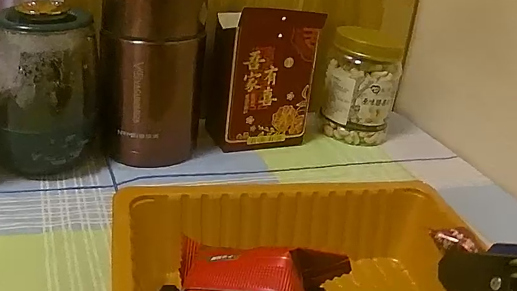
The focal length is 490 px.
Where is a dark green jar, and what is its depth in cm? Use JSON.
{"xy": [40, 91], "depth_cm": 41.6}
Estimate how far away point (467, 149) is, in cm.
62.4
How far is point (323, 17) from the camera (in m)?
0.506
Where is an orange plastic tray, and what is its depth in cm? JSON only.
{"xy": [278, 201], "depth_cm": 37.4}
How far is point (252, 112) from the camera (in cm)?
54.0
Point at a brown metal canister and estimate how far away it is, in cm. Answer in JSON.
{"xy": [155, 68], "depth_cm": 46.3}
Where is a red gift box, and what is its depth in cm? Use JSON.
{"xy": [268, 81], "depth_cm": 52.6}
